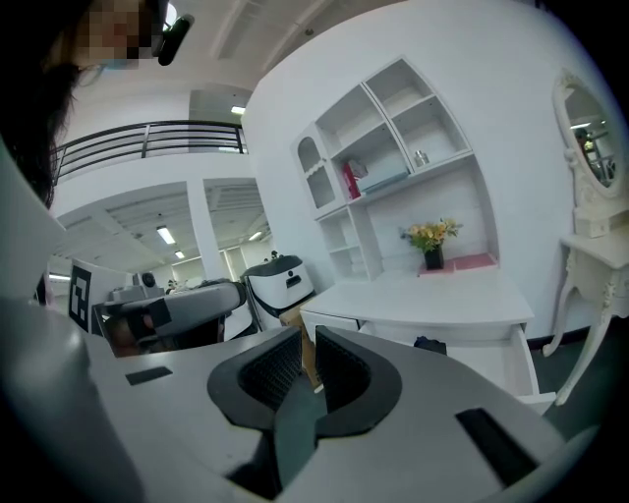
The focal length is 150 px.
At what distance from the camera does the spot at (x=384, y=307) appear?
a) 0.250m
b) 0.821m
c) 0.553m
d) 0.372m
c
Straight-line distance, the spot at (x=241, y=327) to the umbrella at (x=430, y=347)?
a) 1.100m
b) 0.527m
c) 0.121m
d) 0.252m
a
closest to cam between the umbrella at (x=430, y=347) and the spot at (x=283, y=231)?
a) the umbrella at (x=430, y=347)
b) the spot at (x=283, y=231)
a
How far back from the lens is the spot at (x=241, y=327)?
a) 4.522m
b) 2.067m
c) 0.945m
c
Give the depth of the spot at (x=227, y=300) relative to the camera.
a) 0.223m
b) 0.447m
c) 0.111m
c
